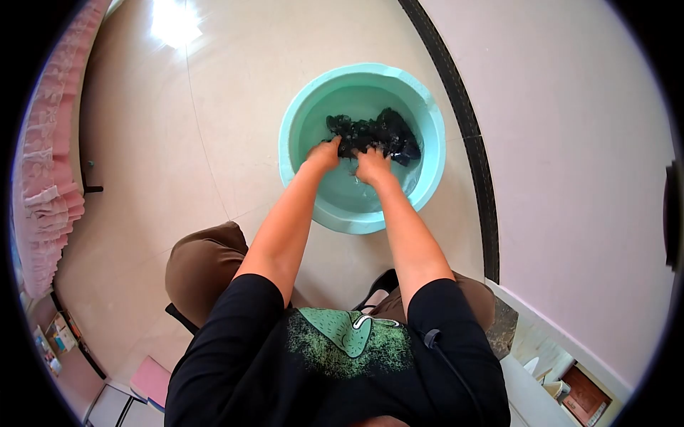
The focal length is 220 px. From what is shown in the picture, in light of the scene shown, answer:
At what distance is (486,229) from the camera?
687 millimetres

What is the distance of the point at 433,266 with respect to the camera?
323 millimetres

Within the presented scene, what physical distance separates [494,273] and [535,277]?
182 mm

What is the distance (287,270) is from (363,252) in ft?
1.231

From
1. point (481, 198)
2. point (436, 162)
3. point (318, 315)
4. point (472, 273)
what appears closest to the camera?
point (318, 315)

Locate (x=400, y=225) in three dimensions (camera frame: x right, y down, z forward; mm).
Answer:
(98, 18, 393)

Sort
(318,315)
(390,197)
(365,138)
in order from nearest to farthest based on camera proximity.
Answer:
(318,315)
(390,197)
(365,138)

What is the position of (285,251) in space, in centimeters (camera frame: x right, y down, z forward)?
(-9.4, 5.4, 32.7)

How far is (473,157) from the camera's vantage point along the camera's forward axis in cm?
62.3

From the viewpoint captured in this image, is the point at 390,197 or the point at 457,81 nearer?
the point at 390,197

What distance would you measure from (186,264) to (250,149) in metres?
0.439

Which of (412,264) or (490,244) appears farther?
(490,244)

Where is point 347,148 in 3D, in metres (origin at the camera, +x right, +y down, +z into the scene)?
(0.003, -0.164, 0.525)

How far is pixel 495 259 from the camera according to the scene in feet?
2.183

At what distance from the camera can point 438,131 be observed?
46.1 cm

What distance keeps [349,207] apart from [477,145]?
17.88 inches

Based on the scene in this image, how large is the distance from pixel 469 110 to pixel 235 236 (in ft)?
2.426

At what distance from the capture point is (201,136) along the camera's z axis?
0.550m

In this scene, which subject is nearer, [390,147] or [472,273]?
[390,147]

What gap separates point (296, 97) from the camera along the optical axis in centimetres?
41.5

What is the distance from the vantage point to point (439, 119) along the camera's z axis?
451 millimetres

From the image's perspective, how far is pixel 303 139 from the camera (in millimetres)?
530

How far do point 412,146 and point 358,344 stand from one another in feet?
1.541
